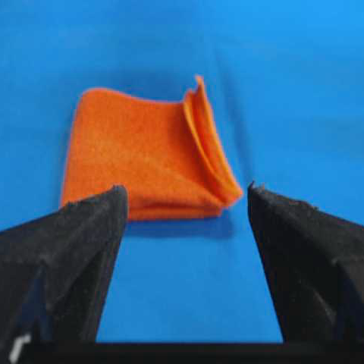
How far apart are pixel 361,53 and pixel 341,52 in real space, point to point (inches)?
The distance is about 0.9 inches.
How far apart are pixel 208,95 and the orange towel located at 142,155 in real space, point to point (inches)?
The distance is about 4.9 inches.
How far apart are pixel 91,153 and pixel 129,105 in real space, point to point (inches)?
The distance is about 3.3 inches.
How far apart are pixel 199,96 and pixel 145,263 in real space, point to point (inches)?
The distance is about 6.5 inches.
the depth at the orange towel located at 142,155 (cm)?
44.0 centimeters, roughly.
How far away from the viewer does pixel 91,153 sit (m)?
Looks like 0.425 meters.
